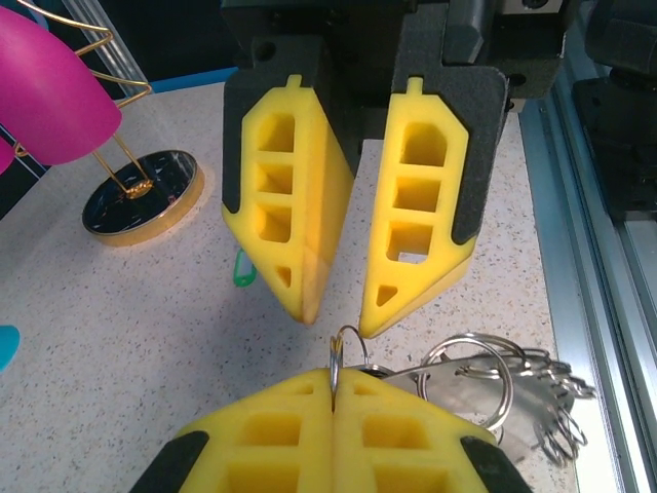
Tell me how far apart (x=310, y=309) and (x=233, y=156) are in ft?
0.16

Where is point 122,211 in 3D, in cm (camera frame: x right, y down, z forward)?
(-24.6, -4.2, 47.5)

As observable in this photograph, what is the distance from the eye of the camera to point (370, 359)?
297mm

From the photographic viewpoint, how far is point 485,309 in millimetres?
299

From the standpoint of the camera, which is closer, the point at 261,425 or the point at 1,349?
the point at 261,425

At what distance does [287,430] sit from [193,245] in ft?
1.27

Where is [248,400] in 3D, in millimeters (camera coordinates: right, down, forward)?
(-15, 29, 75)

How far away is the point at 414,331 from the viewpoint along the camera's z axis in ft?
1.00

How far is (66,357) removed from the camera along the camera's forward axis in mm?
376

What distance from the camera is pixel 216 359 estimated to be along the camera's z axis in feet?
1.09

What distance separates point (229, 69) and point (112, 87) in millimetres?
238

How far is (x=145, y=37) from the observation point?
733 mm

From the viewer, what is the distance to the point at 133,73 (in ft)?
2.54

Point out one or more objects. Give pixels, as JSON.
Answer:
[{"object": "gold wire stand", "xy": [164, 180]}]

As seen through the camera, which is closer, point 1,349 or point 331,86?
point 331,86

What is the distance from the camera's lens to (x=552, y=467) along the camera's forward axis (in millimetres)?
227

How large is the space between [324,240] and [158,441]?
0.26 meters
